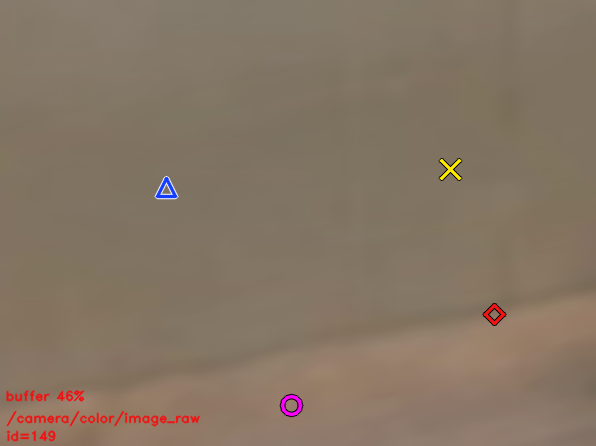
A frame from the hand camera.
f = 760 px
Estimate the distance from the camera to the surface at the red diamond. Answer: 26.9 in.
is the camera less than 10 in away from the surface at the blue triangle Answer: No.
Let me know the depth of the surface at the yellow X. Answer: 24.9 in.
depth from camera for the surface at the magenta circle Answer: 23.6 in.
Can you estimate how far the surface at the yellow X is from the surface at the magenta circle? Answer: 9.1 in.
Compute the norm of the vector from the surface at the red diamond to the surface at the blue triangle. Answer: 12.3 in.
